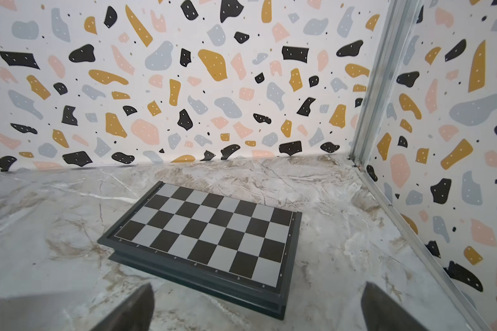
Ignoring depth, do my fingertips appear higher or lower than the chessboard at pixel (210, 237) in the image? The fingertips are lower in the image.
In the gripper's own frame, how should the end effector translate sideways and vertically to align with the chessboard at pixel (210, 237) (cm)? Go 6.1 centimeters left and 10.4 centimeters down.
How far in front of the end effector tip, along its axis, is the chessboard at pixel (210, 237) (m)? The chessboard at pixel (210, 237) is 0.152 meters ahead.
